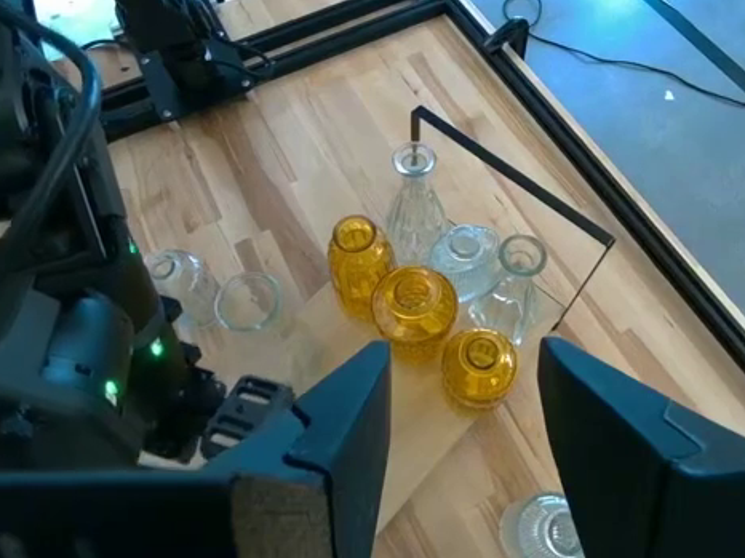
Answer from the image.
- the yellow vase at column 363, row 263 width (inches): 2.0
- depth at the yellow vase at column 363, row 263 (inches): 17.0
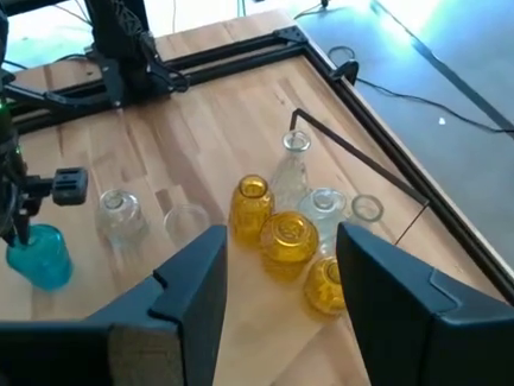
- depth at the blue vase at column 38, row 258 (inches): 19.3
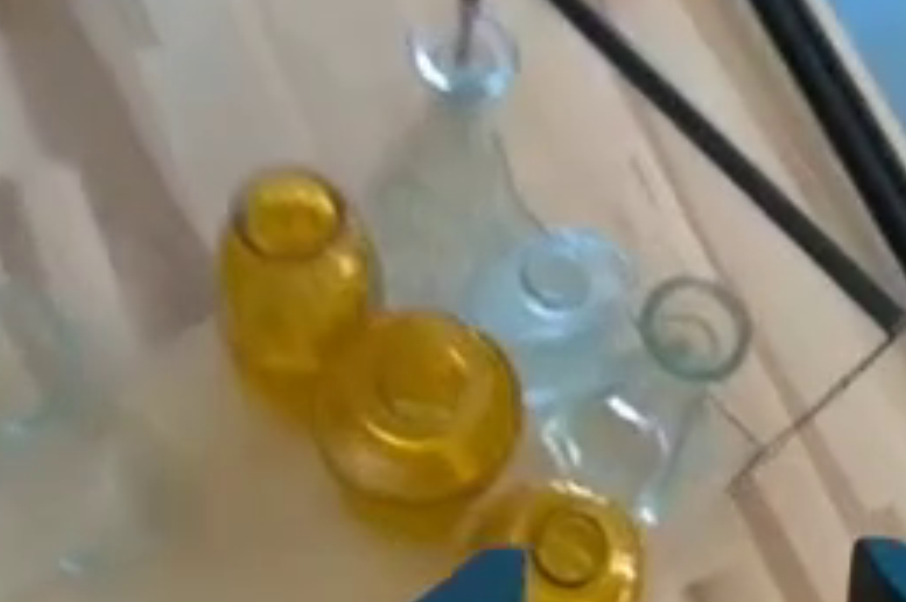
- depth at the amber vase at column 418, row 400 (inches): 14.6
